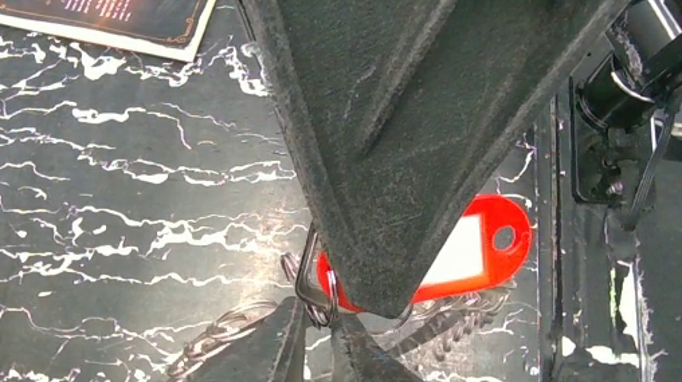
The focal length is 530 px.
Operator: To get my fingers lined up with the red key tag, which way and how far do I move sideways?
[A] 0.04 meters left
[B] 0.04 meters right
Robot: [B]
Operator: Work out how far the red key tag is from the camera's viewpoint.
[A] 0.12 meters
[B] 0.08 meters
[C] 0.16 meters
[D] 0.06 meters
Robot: [A]
